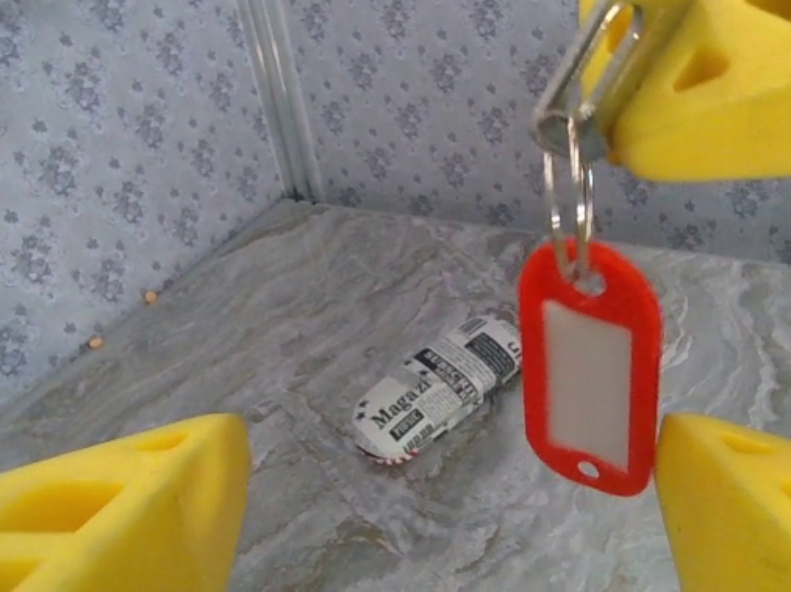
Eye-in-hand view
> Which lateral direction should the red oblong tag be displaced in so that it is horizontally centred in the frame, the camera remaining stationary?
left
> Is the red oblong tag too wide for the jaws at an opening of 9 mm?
yes
